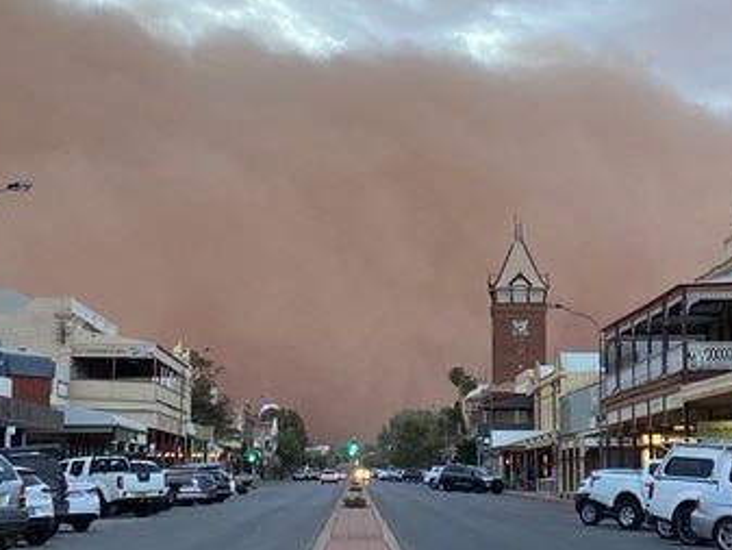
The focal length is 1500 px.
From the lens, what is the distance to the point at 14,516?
28.0 m

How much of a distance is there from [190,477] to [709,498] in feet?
112

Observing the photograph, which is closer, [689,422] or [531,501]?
[689,422]

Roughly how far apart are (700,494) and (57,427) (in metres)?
42.1

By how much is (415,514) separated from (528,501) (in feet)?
80.3

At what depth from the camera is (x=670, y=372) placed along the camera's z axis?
185 ft

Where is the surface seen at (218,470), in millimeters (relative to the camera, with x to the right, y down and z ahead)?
(-6960, 9214, 70366)

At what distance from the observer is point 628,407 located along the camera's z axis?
64163mm

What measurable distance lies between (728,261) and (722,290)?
43.6 feet

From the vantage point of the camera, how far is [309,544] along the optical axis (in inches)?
1247

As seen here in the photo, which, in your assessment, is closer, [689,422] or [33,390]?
[689,422]

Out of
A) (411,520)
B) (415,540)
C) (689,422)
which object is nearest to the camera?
(415,540)

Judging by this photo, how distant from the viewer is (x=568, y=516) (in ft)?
169

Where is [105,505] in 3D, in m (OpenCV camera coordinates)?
(-8.56, 7.56, 48.97)

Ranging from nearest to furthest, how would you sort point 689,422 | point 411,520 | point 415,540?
point 415,540 → point 411,520 → point 689,422

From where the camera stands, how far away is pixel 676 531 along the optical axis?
34.7 m

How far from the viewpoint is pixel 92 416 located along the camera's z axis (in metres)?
78.6

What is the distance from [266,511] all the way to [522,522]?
479 inches

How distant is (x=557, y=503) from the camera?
69.5m

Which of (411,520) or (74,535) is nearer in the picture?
(74,535)

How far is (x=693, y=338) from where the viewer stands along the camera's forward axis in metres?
67.2

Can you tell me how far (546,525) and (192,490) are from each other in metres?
22.7

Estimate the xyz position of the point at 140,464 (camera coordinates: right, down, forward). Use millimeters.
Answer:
(-7560, 6325, 49945)
